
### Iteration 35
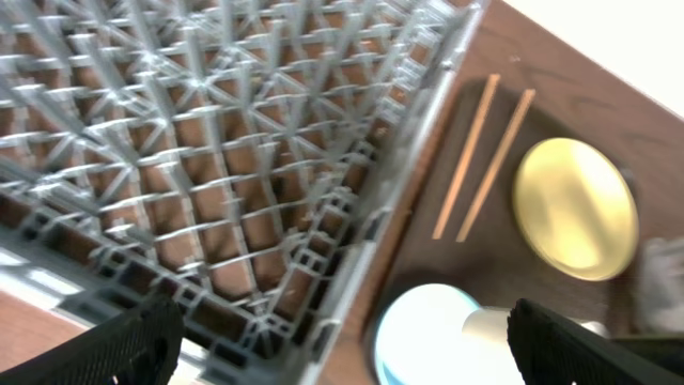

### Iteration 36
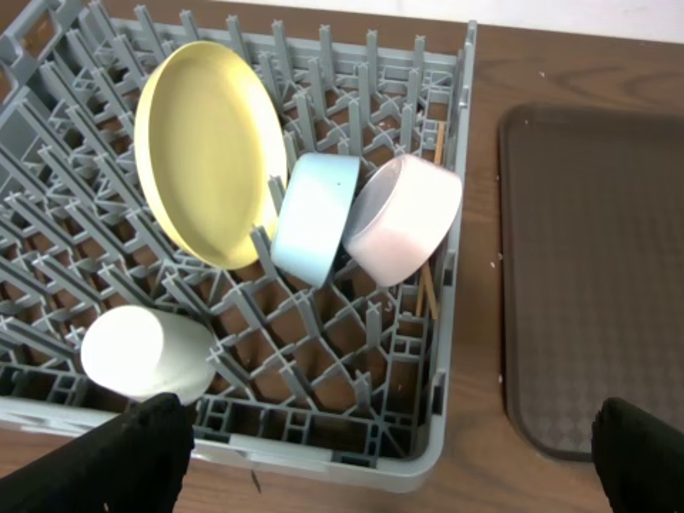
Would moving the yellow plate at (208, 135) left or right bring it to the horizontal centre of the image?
right
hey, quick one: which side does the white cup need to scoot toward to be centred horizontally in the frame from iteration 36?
right
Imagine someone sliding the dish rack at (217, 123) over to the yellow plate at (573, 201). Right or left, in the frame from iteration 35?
right
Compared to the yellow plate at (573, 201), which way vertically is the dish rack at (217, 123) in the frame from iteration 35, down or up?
up
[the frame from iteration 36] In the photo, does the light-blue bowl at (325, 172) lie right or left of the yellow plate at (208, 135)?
right
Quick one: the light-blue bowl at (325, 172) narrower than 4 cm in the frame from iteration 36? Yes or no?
no
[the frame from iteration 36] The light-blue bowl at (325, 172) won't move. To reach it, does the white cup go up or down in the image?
up
